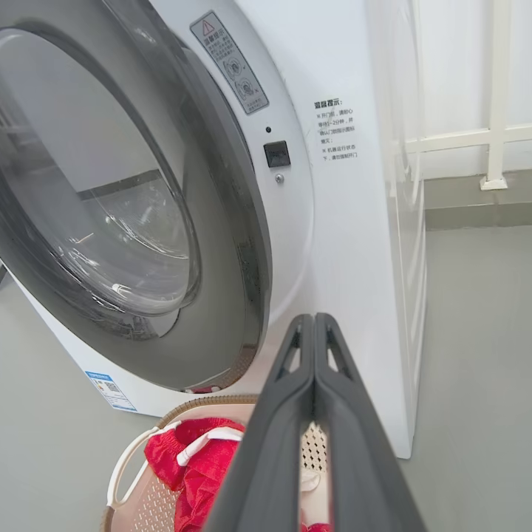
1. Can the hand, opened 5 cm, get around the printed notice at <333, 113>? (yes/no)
yes
